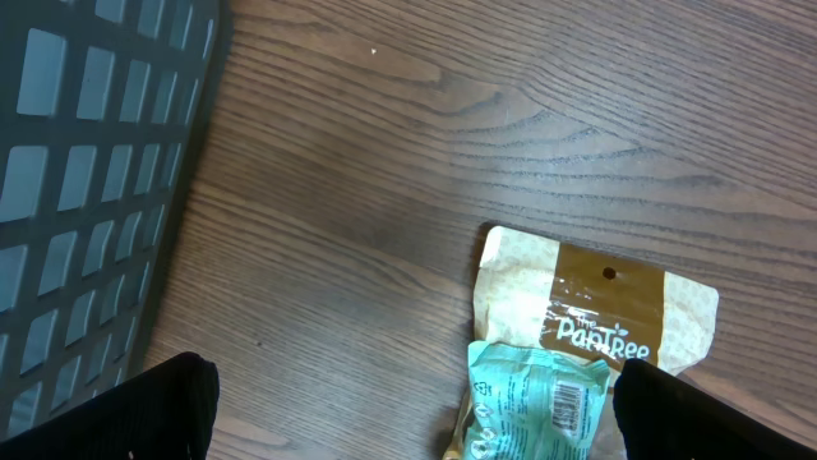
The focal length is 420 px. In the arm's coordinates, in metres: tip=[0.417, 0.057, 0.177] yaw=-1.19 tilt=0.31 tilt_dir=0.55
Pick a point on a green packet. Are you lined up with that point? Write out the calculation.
Green packet: at (538, 394)
Where the gripper would land: (423, 240)
Error right in the image ≈ 0.066 m
Error up in the image ≈ -0.079 m
Image right, in the arm's axes = (cos(yaw), sin(yaw)) = (cos(-1.19), sin(-1.19)) = (0.372, -0.928)
Image up, in the arm's axes = (-sin(yaw), cos(yaw)) = (0.928, 0.372)
Move = error right × image right + error up × image up = 0.066 × (0.372, -0.928) + (-0.079) × (0.928, 0.372) = (-0.049, -0.091) m
Goal = tip + move = (0.417, 0.057) + (-0.049, -0.091) = (0.368, -0.034) m
Length of the move = √((-0.049)² + (-0.091)²) = 0.103 m
Lined up (within 0.02 m)? 0.103 ≥ 0.02, so no
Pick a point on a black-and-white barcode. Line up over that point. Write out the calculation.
Black-and-white barcode: at (568, 391)
Where the gripper would land: (423, 240)
Error right in the image ≈ 0.083 m
Error up in the image ≈ -0.076 m
Image right, in the arm's axes = (cos(yaw), sin(yaw)) = (cos(-1.19), sin(-1.19)) = (0.372, -0.928)
Image up, in the arm's axes = (-sin(yaw), cos(yaw)) = (0.928, 0.372)
Move = error right × image right + error up × image up = 0.083 × (0.372, -0.928) + (-0.076) × (0.928, 0.372) = (-0.040, -0.105) m
Goal = tip + move = (0.417, 0.057) + (-0.040, -0.105) = (0.377, -0.048) m
Length of the move = √((-0.040)² + (-0.105)²) = 0.112 m
Lined up before moving (within 0.02 m)? 0.112 ≥ 0.02, so no
